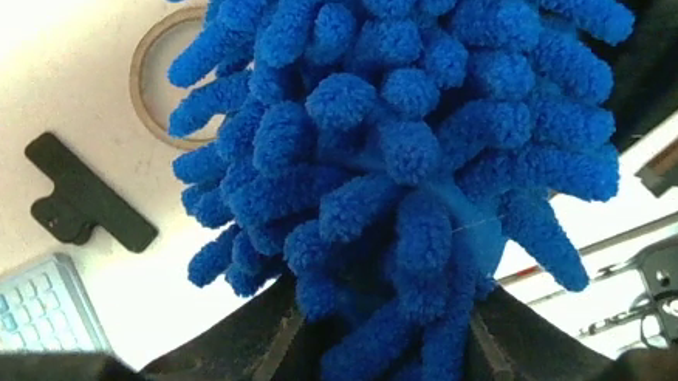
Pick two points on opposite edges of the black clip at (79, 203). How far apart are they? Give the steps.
Actual span: about 4.4 cm
Edges: (52, 234), (101, 181)
Apparent span = sqrt((101 - 52)^2 + (234 - 181)^2) = 72 px
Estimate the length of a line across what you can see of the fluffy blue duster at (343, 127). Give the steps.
Actual span: about 8.9 cm
Edges: (171, 127), (612, 127)
Apparent span = 612 - 171 = 441 px
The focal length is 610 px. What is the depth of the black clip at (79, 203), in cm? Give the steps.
Distance = focal length * actual span / apparent span = 610 * 4.4 / 72 = 37.3 cm
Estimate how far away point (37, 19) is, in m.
0.40
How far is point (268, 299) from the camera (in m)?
0.10
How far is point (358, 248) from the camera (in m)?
0.11
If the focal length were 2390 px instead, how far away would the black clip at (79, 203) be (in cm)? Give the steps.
Distance = focal length * actual span / apparent span = 2390 * 4.4 / 72 = 146.1 cm
